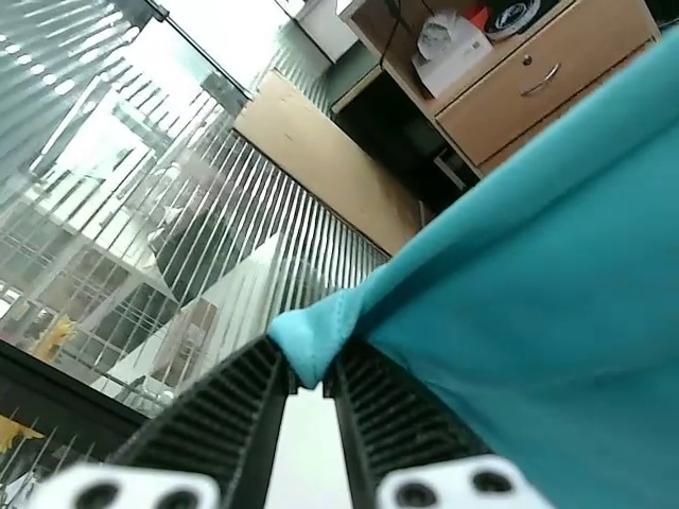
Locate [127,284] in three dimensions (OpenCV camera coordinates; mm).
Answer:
(-505, 70, 1152)

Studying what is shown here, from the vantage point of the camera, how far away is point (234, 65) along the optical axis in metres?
2.172

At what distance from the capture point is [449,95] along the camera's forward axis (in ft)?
6.154

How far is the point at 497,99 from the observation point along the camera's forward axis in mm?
1787

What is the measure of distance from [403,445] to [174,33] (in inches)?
85.29

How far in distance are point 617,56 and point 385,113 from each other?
1111mm

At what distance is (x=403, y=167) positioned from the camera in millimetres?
2698

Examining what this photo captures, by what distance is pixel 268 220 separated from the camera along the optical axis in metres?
1.713

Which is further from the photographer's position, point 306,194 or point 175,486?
point 306,194

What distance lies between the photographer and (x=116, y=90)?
1.495 metres

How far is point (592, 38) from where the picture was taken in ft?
5.282

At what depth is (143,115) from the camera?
153.3 centimetres

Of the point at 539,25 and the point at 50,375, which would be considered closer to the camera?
the point at 50,375

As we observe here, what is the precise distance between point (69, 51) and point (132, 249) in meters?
0.703

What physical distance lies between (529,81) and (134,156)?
136.7cm

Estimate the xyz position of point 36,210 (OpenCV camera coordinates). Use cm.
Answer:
(-68.1, -10.1, 108.3)

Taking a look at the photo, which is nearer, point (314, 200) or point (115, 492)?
point (115, 492)

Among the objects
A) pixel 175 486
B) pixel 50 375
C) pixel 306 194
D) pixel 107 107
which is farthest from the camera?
pixel 306 194

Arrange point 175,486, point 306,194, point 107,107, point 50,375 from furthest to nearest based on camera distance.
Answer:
point 306,194 → point 107,107 → point 50,375 → point 175,486

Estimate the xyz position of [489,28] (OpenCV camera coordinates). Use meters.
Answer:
(0.569, -0.859, 1.817)

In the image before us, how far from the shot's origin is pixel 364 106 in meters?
2.475

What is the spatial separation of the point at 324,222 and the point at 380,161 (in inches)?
34.19

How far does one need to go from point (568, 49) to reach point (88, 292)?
165.4 cm
